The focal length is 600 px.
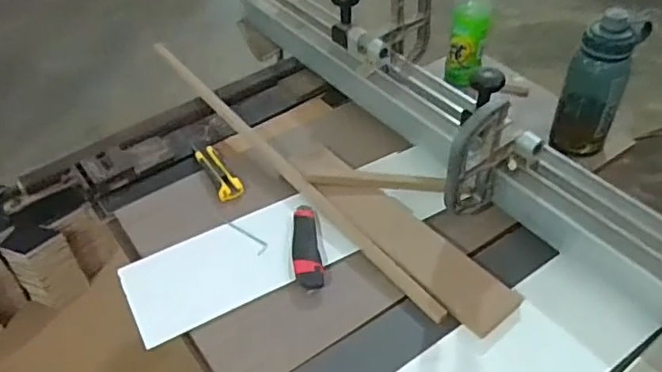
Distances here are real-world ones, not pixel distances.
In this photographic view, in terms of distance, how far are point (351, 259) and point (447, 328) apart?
0.165 metres

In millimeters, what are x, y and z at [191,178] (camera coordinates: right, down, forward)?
(-223, -12, 957)

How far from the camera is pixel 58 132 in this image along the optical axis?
7.827 ft

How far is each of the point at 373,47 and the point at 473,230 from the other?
33.9 cm

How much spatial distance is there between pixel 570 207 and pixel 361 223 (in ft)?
0.933

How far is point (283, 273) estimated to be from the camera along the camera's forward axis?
2.686 feet

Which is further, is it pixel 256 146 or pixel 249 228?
pixel 256 146

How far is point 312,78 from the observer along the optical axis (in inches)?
44.56

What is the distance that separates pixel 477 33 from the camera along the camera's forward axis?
1.039 metres

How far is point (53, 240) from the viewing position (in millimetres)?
1584

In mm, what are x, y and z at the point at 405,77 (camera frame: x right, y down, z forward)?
(121, -178, 982)

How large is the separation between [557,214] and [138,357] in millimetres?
1198

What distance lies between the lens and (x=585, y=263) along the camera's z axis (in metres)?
0.769

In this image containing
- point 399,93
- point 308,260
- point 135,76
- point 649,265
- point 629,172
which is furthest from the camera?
point 135,76

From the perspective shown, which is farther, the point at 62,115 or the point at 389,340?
the point at 62,115

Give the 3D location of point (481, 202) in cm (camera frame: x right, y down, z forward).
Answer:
(21.2, 2.3, 84.6)

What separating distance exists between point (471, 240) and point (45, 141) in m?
1.974

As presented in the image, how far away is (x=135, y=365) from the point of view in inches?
61.61

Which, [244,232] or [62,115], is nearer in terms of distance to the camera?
[244,232]

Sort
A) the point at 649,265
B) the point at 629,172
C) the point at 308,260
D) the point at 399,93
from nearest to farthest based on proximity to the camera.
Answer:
the point at 649,265, the point at 308,260, the point at 399,93, the point at 629,172

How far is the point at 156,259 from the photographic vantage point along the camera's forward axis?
2.779 ft

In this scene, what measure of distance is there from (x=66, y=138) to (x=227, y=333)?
1.849 meters

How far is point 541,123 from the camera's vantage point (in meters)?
1.015
